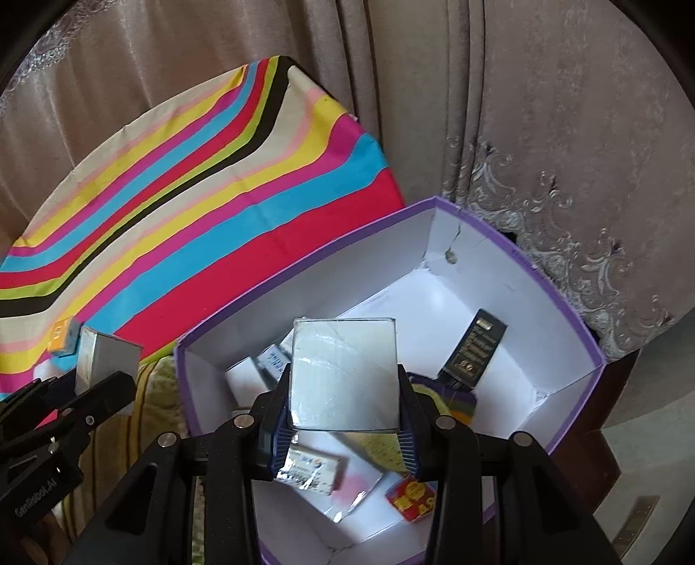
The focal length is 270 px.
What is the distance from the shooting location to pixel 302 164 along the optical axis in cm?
34.3

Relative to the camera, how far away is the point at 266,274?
24.0 cm

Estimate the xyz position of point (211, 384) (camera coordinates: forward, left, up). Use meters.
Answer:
(0.229, 0.126, -0.081)

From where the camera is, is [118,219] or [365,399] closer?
[365,399]

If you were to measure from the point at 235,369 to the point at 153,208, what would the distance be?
13.62 inches

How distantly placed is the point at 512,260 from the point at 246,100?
55.1 cm

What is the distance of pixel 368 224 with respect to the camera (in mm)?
239

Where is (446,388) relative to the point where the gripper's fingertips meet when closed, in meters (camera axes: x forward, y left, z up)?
(0.102, -0.097, -0.046)

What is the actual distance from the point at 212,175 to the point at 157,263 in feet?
0.645

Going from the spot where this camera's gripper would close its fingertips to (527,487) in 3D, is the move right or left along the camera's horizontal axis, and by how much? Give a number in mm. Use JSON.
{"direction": "right", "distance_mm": 47}

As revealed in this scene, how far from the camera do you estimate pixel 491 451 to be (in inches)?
2.55

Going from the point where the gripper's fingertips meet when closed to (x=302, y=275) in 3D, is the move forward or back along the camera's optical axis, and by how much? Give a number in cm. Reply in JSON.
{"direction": "forward", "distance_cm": 11.1}

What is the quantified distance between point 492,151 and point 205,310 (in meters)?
0.862

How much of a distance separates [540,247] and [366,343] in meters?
0.932

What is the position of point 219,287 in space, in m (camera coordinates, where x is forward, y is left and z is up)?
(0.239, 0.118, 0.013)

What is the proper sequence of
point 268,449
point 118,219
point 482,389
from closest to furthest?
point 268,449 < point 482,389 < point 118,219

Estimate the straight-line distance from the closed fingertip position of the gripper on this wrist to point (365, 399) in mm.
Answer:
40

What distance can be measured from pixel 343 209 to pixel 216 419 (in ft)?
0.788

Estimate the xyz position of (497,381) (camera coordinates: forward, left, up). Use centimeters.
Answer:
(25.4, -17.2, -9.0)

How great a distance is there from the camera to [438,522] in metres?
0.041

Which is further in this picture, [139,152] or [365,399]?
[139,152]

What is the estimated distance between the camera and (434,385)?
23.4 centimetres

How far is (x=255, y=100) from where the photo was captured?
0.388 m

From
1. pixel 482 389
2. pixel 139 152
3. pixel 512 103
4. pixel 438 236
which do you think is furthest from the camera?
pixel 512 103

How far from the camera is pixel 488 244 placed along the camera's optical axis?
0.764ft

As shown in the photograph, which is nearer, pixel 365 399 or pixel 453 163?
pixel 365 399

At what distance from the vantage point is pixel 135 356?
0.115 m
